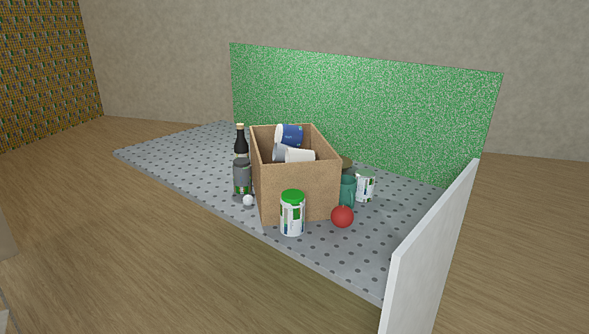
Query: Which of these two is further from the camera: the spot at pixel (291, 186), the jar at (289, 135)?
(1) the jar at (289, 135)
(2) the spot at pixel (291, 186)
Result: 1
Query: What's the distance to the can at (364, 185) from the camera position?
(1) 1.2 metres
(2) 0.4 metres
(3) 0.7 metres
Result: 1
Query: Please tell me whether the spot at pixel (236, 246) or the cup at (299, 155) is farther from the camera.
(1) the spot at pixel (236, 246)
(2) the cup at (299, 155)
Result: 1
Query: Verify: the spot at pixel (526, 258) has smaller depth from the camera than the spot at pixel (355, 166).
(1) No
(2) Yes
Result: 1
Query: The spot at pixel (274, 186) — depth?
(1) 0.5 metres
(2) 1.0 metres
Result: 2
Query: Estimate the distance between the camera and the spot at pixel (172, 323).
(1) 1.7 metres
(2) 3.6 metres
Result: 1
